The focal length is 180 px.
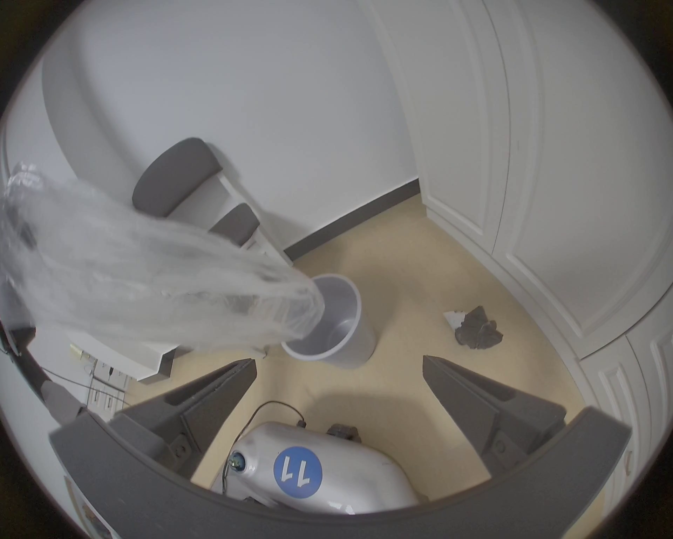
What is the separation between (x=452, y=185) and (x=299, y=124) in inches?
24.12

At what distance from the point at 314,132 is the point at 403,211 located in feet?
1.880

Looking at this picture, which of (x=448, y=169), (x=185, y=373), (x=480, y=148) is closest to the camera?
(x=480, y=148)

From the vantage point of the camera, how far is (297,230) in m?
0.913

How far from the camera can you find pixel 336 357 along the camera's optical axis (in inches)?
14.82

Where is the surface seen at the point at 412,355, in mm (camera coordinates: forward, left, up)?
(486, -227, -253)

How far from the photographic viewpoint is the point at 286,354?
66.7 cm

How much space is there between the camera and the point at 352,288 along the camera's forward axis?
433 mm

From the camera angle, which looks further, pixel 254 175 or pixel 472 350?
pixel 254 175

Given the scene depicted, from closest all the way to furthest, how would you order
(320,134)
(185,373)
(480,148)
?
(480,148) → (320,134) → (185,373)

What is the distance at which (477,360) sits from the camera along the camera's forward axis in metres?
0.393

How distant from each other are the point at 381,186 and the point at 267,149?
1.859 feet

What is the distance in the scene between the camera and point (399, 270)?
0.694 meters

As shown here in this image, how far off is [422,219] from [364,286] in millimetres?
443

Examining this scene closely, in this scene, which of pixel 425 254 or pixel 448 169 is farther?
pixel 425 254

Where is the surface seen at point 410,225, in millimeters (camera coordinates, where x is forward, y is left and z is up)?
(813, -354, 211)

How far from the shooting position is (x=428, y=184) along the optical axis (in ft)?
2.040

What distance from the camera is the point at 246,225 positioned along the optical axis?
45.0cm

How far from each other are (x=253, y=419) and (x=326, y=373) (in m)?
0.354

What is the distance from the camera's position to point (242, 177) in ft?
2.204

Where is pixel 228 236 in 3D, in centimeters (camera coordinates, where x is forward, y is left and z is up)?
(46.5, 30.6, 9.6)

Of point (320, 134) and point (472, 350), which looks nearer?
point (472, 350)

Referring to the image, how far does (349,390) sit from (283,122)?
3.210 feet
